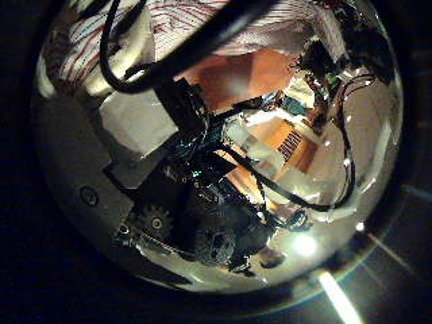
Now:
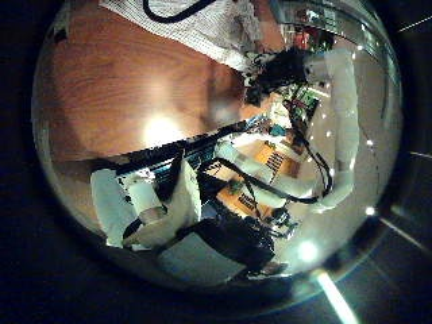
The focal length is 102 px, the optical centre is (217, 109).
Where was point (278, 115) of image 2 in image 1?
[300, 92]
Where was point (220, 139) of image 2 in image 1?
[229, 119]
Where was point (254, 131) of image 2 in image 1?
[271, 109]
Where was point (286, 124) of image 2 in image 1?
[307, 104]
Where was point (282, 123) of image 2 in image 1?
[303, 102]
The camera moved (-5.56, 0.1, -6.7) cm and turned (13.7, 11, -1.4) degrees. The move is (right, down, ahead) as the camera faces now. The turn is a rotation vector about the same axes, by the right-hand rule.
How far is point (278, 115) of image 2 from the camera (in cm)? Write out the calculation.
Same point in image 1: (300, 92)
Lens distortion: too large to triangulate
Estimated depth ≈ 115.1 cm
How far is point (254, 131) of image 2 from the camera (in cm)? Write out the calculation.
Same point in image 1: (271, 109)
Lens distortion: small
Without the rotation = (271, 109) rotated by (-13.7, -11, 1.4) degrees = (249, 134)
Parallax in x = 249 − 254 = -5 px, too small to triangulate
Estimated depth ≈ 98.8 cm
